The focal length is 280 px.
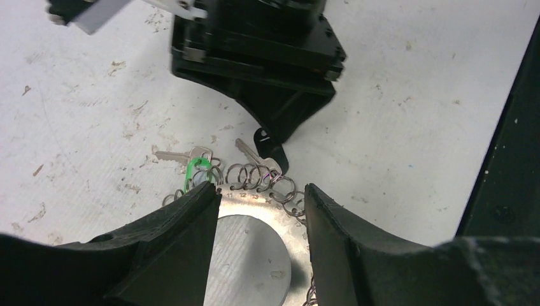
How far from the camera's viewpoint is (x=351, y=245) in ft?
0.223

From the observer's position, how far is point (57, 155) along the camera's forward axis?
0.846 feet

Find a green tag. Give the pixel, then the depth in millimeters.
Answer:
(193,172), 244 millimeters

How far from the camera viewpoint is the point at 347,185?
0.768 ft

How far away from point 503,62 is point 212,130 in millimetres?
283

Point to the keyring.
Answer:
(251, 210)

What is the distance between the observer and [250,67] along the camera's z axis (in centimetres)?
14.9

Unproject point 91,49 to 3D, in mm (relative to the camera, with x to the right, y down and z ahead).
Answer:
(-190, -115, 292)

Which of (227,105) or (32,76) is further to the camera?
(32,76)

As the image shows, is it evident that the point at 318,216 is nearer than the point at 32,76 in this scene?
Yes

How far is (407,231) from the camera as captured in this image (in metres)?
0.220

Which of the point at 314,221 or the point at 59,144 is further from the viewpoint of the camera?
the point at 59,144

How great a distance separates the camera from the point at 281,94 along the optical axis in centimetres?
18.5

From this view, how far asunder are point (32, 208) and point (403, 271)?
30.9 cm

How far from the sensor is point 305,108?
0.200 metres

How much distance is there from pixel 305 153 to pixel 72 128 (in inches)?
8.89

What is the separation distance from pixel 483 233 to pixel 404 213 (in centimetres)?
6.3

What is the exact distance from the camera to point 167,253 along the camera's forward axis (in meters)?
0.079

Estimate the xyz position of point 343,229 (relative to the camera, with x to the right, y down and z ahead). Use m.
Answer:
(0.023, 0.022, 0.083)
